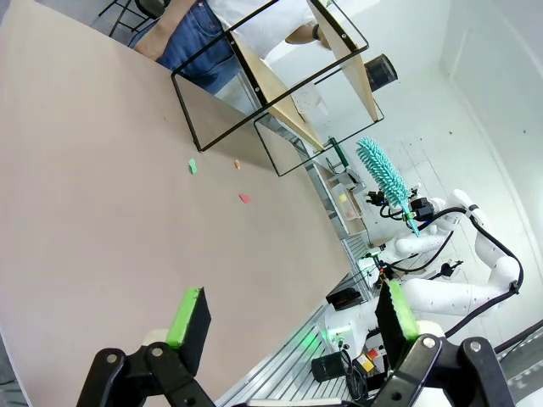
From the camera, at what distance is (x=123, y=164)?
366 millimetres

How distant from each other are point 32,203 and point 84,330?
12.6cm

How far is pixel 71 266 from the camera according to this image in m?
0.239

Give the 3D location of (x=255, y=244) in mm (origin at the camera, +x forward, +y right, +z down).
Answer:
(585, -30, 70)

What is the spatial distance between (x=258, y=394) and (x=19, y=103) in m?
0.662

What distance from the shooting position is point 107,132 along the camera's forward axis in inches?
14.17

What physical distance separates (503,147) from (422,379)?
3.841 meters

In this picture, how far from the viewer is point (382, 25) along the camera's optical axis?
7.226 ft

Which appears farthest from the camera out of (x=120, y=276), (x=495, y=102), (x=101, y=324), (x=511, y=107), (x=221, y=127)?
(x=495, y=102)

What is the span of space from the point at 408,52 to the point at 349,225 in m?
2.066

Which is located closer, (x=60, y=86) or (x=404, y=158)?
(x=60, y=86)

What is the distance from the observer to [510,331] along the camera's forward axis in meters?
2.833

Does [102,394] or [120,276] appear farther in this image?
[120,276]

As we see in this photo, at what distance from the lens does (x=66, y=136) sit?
29.4 centimetres

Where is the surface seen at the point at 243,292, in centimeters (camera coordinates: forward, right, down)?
(47.1, -4.5, 13.2)

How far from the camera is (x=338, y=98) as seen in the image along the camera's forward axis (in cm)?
319.8

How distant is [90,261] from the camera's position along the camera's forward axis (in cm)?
26.1

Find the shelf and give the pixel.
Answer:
[277,94]
